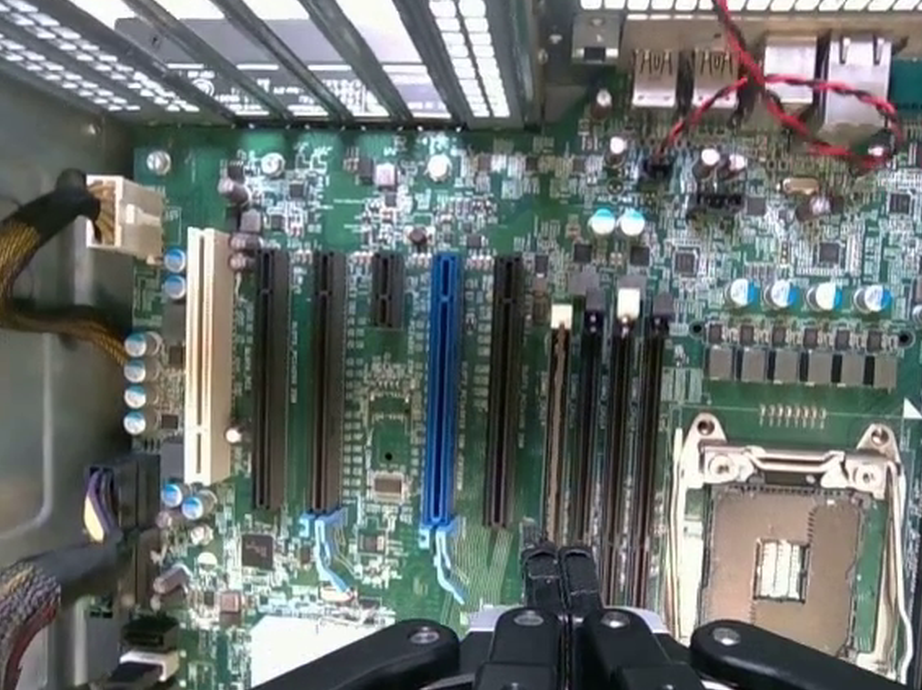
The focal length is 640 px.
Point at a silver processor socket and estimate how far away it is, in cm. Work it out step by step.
Location: (785, 548)
Endpoints: (670, 538), (903, 551)
Apparent size = √((903 − 670)² + (551 − 538)²) = 233 px
Actual size ≈ 7.4 cm
Distance from the camera = focal length × actual size / apparent size = 640 × 7.4 / 233 = 20.3 cm
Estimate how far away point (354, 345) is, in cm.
22.4
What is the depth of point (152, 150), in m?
0.225
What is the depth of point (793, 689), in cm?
9.0
